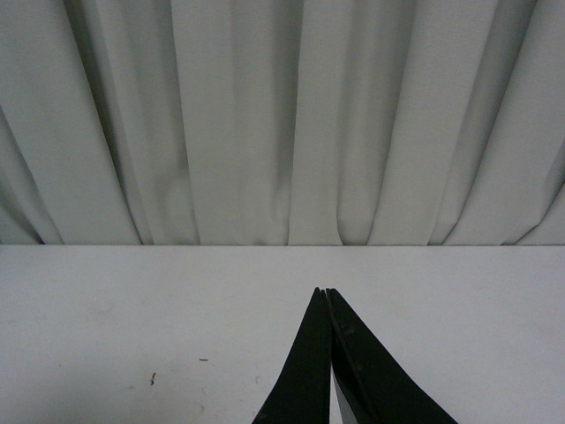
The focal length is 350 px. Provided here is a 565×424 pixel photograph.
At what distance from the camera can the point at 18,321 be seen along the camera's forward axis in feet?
1.468

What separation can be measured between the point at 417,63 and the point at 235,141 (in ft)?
0.769

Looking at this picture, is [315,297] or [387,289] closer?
[315,297]

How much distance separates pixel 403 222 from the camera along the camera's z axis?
53.3cm

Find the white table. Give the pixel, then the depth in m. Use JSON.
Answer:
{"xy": [133, 301], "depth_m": 0.475}

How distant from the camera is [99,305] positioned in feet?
1.546

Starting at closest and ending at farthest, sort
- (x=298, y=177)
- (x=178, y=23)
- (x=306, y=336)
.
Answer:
(x=306, y=336), (x=178, y=23), (x=298, y=177)

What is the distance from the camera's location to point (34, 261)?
0.549 meters

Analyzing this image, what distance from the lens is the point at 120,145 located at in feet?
1.587

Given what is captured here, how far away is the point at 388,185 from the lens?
490 millimetres

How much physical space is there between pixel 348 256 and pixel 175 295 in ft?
0.870

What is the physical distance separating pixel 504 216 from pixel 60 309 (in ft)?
2.107

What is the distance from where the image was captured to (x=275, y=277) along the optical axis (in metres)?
0.514

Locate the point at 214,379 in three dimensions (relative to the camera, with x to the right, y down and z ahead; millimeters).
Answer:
(-74, 175, 375)

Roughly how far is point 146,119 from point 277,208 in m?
0.218

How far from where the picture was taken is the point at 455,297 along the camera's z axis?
479mm

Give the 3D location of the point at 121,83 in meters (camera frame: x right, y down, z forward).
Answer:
(-0.192, -0.158, 0.415)
